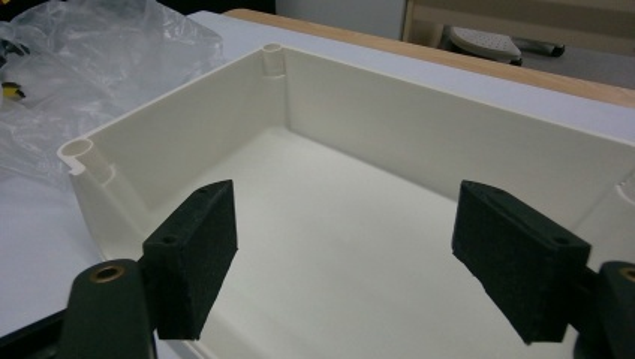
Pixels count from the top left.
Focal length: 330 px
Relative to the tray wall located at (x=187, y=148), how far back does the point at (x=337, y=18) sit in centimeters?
The point at (x=337, y=18) is 129.8 centimeters farther back.
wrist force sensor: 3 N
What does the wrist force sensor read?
The wrist force sensor reads 3 N.
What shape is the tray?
Rectangular, with raised sides
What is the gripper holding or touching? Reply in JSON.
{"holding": null, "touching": null}
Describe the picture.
Two dark gripper fingers are open over an empty off-white plastic tray on a pale table, with a clear plastic bag lying behind it on the left.
